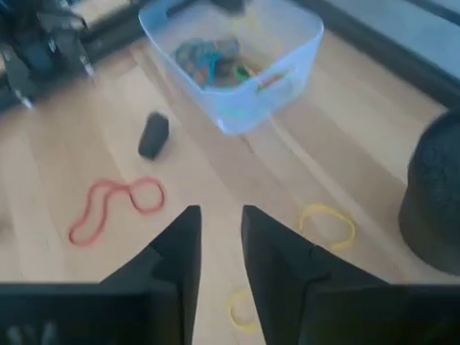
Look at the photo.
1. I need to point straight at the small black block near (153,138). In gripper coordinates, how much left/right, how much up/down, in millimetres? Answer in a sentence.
Move the gripper 56mm to the left and 38mm down.
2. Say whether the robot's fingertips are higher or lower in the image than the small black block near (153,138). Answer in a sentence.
The robot's fingertips are lower in the image.
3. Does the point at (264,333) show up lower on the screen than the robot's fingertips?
Yes.
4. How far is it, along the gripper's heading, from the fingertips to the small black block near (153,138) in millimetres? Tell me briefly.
Around 263mm to go.
